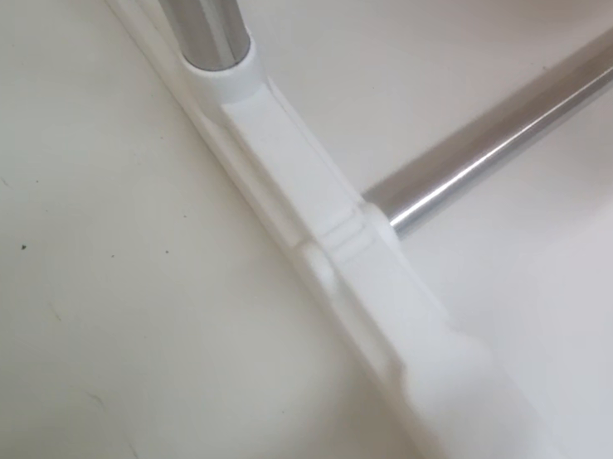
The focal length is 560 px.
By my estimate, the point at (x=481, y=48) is 27.3 cm from the camera.
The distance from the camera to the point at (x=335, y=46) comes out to 28.3 cm.
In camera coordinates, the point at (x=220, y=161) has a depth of 24.6 cm.
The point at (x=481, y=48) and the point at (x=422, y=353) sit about 16.6 cm from each other.
